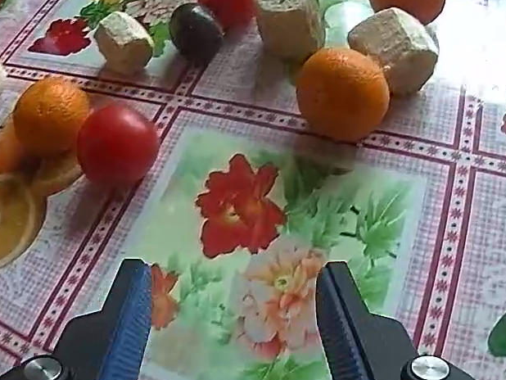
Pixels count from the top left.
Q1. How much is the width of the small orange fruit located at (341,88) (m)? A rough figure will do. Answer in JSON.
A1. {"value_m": 0.03}

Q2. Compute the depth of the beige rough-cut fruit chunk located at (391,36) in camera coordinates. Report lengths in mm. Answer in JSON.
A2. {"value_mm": 187}

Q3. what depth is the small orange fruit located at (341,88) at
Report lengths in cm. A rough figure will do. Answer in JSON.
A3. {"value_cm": 17}

